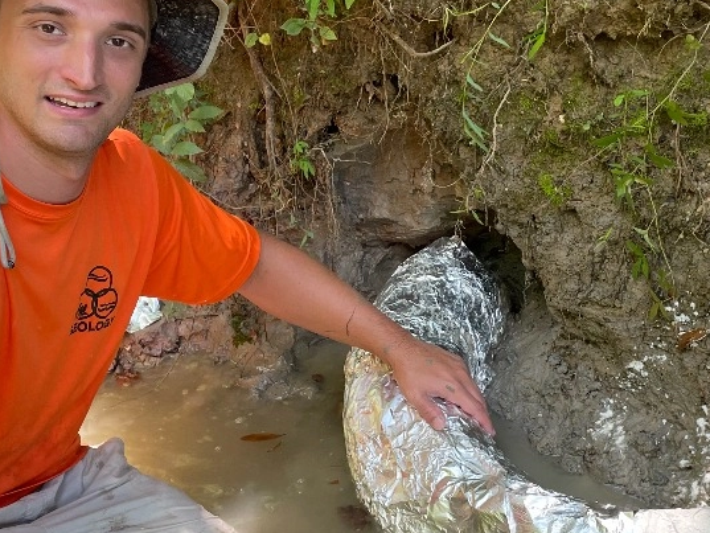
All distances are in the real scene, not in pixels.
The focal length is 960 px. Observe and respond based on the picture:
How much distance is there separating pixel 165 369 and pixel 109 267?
1289mm

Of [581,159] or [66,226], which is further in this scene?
[581,159]

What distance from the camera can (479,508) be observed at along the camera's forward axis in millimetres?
2125

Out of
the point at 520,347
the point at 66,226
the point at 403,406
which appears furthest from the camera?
the point at 520,347

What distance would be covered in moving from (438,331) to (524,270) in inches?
22.0

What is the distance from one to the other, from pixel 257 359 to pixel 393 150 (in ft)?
2.69

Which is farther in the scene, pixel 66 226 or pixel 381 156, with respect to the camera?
pixel 381 156

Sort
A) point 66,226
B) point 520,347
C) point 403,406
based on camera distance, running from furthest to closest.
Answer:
point 520,347 → point 403,406 → point 66,226

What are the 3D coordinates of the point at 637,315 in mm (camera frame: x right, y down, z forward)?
(770, 132, 2534)

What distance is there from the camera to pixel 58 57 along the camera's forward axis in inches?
71.6

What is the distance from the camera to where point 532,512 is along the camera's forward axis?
81.1 inches

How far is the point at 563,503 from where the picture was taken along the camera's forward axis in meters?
2.07

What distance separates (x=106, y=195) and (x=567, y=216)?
3.99ft

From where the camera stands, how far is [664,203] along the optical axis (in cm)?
247

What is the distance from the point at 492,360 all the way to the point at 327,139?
0.93m

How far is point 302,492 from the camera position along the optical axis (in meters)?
2.66

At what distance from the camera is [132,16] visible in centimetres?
190

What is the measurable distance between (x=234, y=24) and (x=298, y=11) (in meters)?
0.24

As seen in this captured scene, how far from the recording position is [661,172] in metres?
2.46

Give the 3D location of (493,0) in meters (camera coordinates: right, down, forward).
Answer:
(0.37, -0.70, 2.55)

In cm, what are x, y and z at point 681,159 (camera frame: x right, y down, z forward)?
(85, -28, 242)

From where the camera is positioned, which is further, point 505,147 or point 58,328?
point 505,147

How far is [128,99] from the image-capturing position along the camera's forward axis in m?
1.93
